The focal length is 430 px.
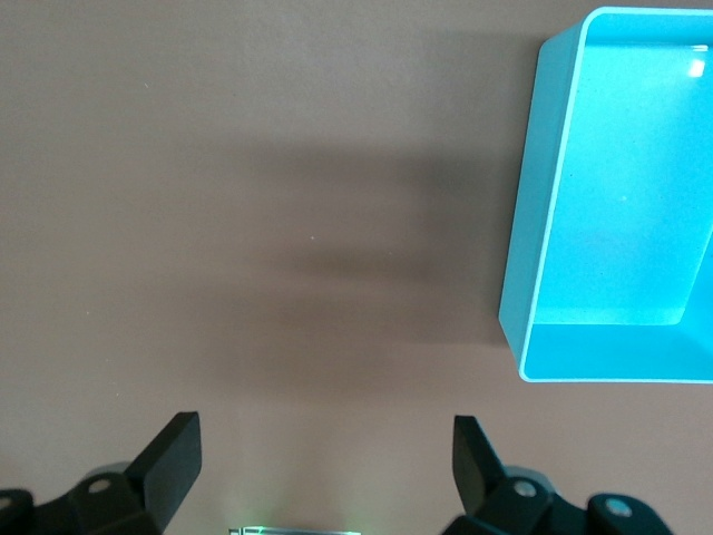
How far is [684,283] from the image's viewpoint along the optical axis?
1.596 feet

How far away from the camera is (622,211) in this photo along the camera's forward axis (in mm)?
457

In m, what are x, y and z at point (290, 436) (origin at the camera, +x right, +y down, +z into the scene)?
(-0.091, 0.221, 0.568)

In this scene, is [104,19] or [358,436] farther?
[358,436]

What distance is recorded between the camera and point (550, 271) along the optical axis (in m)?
0.482

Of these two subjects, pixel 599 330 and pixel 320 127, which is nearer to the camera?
pixel 320 127

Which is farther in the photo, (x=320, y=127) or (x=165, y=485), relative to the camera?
(x=320, y=127)

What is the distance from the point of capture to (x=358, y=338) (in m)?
0.513

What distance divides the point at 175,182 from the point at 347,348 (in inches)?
10.45

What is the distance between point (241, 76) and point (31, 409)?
498 millimetres

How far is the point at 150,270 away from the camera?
48.0cm

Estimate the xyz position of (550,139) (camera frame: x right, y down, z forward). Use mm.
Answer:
(163, -110, 365)

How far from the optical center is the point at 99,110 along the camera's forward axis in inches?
16.47

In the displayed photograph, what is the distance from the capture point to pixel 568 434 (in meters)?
0.570

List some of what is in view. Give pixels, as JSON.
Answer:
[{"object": "box", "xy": [556, 223]}]

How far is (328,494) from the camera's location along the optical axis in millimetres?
607

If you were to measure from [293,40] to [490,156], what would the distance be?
0.726ft

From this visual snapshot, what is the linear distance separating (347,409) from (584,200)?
372mm
